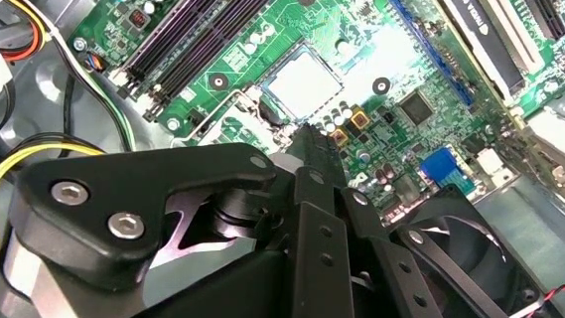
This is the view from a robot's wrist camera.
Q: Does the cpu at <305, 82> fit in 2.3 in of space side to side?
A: Yes.
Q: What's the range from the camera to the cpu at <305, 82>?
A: 0.250 m.
